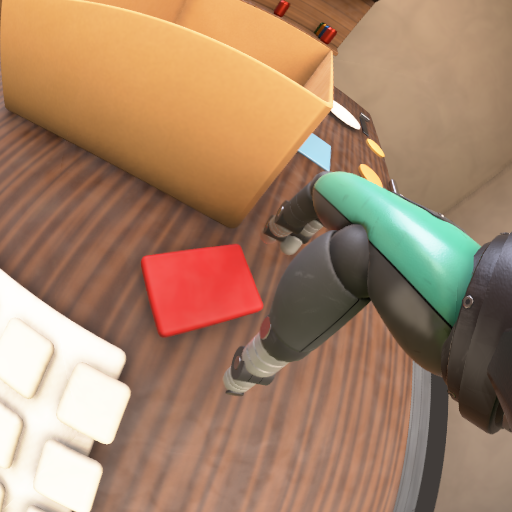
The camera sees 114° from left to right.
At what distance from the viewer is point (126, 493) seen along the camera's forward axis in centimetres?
13.9

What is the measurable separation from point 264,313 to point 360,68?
2426 mm

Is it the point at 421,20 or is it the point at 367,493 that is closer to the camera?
the point at 367,493

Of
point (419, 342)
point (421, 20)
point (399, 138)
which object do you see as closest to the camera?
point (419, 342)

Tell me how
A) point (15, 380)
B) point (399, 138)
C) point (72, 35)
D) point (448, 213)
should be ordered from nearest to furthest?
1. point (15, 380)
2. point (72, 35)
3. point (399, 138)
4. point (448, 213)

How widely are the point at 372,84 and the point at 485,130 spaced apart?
1306 mm

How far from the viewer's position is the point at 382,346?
36.9cm

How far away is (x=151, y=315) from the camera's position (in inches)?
9.31

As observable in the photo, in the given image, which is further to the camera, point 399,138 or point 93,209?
point 399,138

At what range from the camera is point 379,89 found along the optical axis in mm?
1824

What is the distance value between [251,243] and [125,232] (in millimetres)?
160

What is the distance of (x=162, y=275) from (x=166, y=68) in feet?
0.651

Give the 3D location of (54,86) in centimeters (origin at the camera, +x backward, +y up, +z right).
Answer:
(-19.8, 20.8, -24.8)

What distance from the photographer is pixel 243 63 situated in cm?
16.6

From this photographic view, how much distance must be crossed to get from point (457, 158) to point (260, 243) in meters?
2.895

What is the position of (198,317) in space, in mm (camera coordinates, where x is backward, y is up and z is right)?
(-241, -60, -56)

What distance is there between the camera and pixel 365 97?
6.339 feet

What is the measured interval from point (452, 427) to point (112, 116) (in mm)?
2607

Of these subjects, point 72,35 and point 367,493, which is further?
point 367,493

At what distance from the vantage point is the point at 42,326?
0.520 feet

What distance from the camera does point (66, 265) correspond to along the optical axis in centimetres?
21.3

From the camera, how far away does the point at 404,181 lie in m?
2.473

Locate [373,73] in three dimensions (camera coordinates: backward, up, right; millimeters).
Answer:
(-1725, 1627, 1047)
